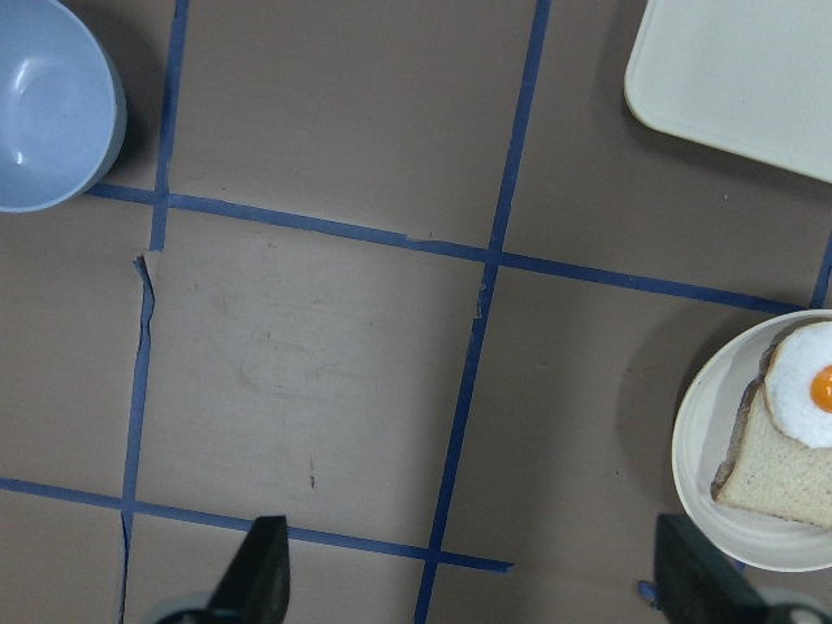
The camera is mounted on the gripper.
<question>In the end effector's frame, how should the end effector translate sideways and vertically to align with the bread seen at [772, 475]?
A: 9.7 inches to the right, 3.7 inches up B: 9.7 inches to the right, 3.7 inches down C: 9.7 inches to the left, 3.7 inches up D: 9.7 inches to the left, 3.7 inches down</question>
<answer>B</answer>
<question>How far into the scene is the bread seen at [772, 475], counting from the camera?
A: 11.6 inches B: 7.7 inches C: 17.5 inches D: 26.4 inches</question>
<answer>C</answer>
